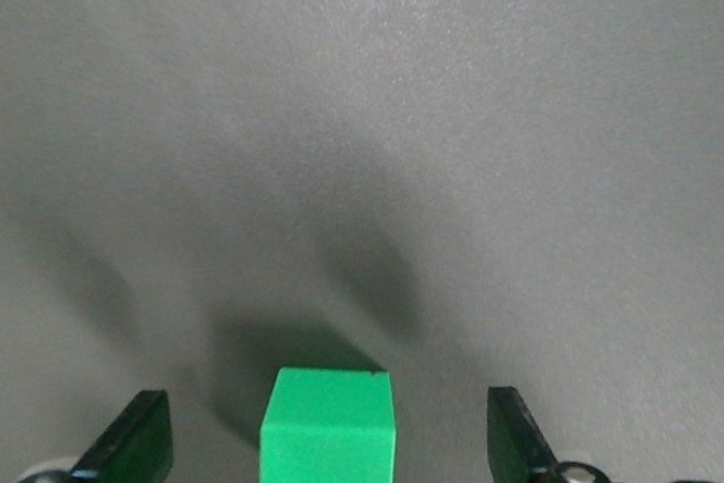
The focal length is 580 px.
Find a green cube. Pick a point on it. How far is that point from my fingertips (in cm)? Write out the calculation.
Where the fingertips would meet: pixel (331, 429), depth ≈ 16.4 cm
Green cube: pixel (327, 428), depth ≈ 14.4 cm
Ahead = object depth − fingertip depth = 14.4 − 16.4 = -2.0 cm
Right of the fingertips ≈ 0.0 cm
Down from the fingertips ≈ -0.8 cm
Total distance = √(ahead² + right² + down²) = √((-2.0)² + 0.0² + (-0.8)²) = 2.2 cm
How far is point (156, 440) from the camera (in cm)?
14.2
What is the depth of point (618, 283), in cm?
17.4
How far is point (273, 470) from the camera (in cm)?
14.4
